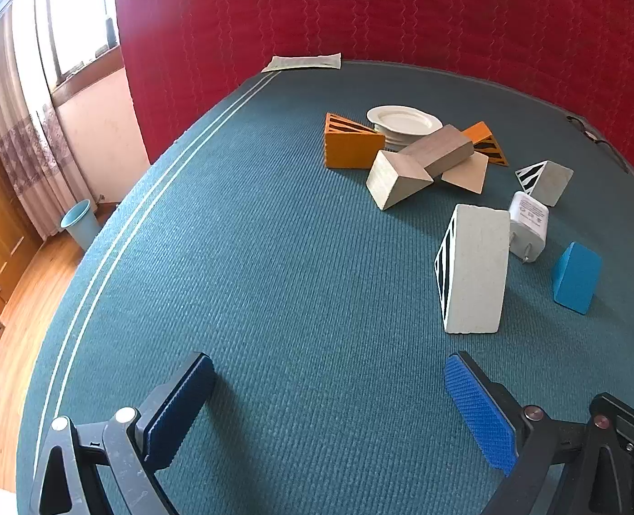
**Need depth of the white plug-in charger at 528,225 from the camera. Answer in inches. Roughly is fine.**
5 inches

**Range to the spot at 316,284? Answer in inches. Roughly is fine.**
5 inches

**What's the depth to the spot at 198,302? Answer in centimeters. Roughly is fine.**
14 centimeters

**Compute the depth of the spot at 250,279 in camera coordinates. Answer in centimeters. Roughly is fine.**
14 centimeters

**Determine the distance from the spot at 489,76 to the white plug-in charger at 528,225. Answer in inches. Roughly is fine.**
22 inches

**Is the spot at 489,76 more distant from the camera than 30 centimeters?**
Yes

